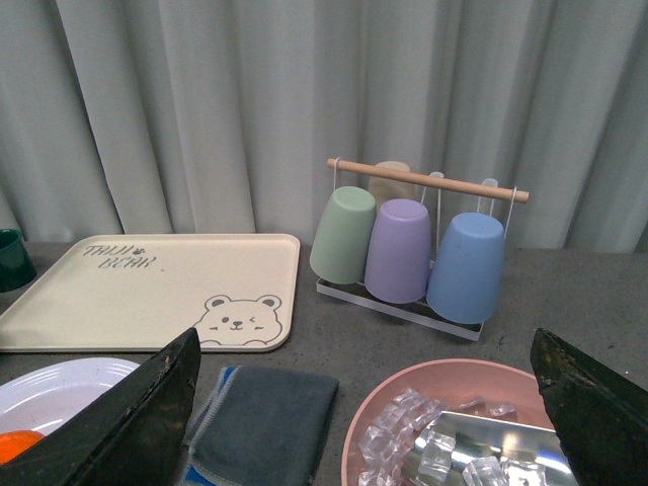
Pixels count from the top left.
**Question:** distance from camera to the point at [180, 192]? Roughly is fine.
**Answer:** Maybe 68 centimetres.

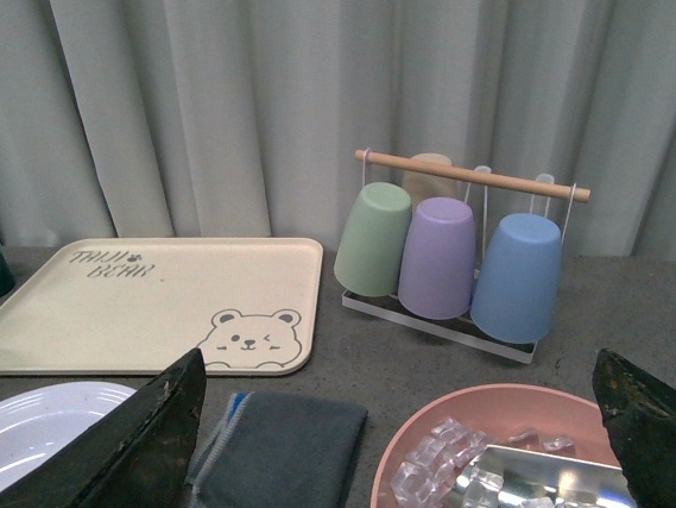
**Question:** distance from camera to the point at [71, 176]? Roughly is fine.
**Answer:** Maybe 66 centimetres.

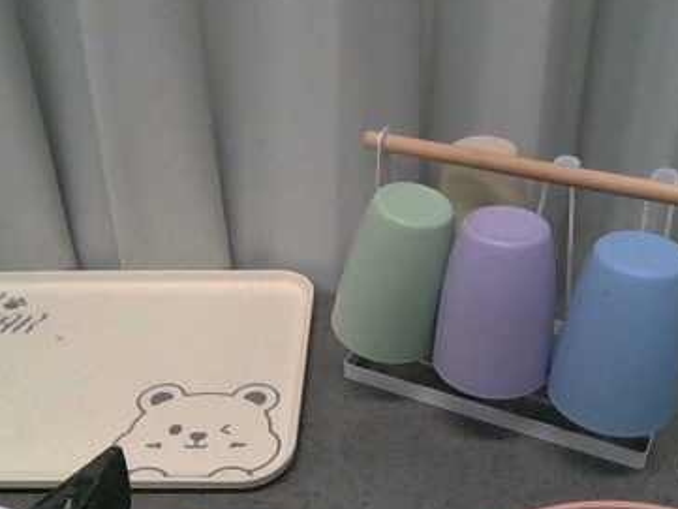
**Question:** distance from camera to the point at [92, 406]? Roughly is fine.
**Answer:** Maybe 55 centimetres.

